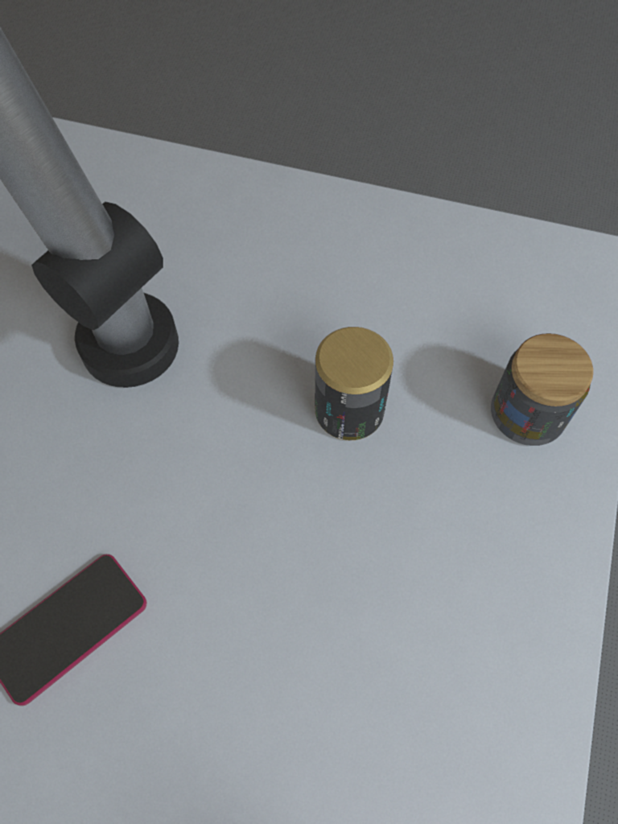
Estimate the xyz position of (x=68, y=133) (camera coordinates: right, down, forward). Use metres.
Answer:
(-0.314, -0.364, 1.009)

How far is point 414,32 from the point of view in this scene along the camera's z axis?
2.316 meters

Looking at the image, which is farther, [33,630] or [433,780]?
[33,630]

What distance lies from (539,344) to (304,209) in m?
0.359

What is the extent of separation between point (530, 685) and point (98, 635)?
0.395m

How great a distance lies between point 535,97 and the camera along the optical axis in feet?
7.178

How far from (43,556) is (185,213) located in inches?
17.49

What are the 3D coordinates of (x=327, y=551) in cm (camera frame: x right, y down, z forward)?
(1.8, 13.6, 75.2)

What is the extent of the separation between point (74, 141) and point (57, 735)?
72.0cm

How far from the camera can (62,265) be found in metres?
0.681

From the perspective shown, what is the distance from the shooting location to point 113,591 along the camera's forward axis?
72.6 centimetres

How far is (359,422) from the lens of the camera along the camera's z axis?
2.506 feet

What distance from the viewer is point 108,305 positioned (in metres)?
0.707

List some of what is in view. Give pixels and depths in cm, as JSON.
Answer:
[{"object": "can", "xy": [352, 382], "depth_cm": 71.2}]

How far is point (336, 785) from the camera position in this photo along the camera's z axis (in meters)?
0.658

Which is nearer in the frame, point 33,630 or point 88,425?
point 33,630

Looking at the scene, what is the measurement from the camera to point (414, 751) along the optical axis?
67.0 centimetres

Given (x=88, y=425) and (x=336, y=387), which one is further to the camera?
(x=88, y=425)
